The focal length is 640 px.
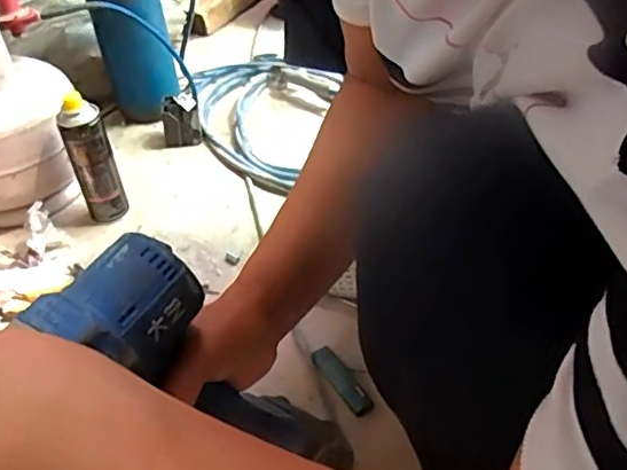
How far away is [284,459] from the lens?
0.214 m

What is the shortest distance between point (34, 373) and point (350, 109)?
0.302 metres

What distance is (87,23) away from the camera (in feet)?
3.330

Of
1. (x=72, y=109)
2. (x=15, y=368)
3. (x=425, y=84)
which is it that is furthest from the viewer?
(x=72, y=109)

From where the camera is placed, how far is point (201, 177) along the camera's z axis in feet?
2.930

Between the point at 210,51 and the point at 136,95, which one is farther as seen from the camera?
the point at 210,51

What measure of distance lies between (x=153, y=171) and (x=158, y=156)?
40 millimetres

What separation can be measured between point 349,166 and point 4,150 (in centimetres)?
50.0

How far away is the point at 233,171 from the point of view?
899mm

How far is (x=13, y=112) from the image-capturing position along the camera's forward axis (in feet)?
2.451

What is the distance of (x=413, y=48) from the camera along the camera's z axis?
31.5 centimetres

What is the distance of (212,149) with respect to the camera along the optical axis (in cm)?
93.0

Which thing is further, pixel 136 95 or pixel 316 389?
pixel 136 95

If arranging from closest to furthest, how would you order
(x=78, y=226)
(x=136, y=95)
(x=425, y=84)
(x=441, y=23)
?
(x=441, y=23) < (x=425, y=84) < (x=78, y=226) < (x=136, y=95)

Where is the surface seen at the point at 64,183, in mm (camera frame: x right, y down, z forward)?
(-331, -68, 841)

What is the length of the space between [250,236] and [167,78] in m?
0.372

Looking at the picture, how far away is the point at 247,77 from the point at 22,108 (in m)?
0.433

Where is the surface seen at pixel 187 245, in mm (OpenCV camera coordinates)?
(-158, 14, 793)

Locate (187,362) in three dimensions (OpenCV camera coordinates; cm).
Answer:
(-6.6, 6.7, 33.2)

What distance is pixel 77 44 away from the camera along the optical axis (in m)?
1.012

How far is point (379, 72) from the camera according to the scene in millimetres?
429

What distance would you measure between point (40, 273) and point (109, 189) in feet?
0.433
